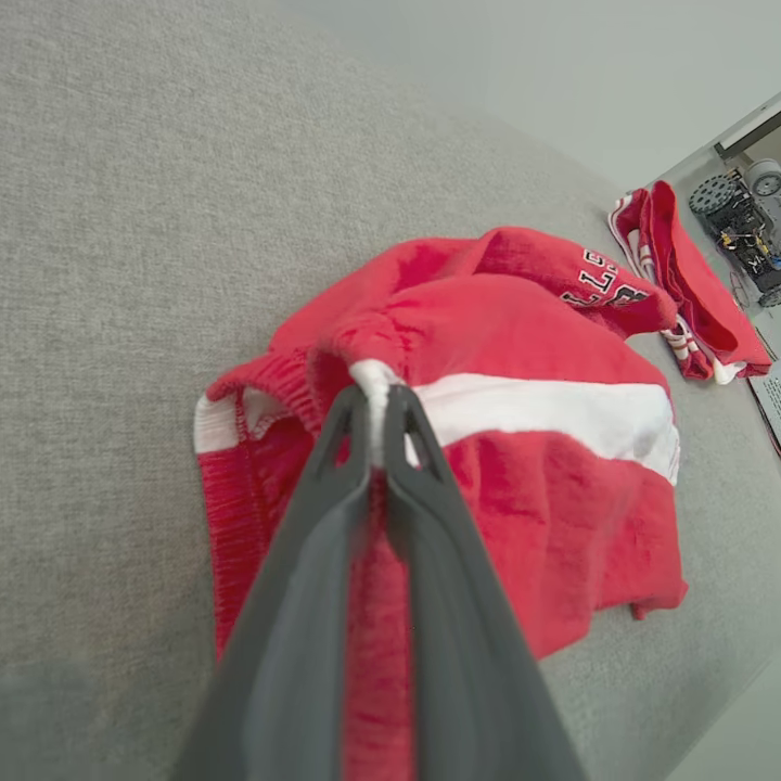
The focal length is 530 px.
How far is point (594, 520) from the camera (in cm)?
18.2
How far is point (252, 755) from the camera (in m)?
0.049
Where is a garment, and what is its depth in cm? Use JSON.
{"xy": [715, 327], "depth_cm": 42.9}
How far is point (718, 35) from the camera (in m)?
0.777
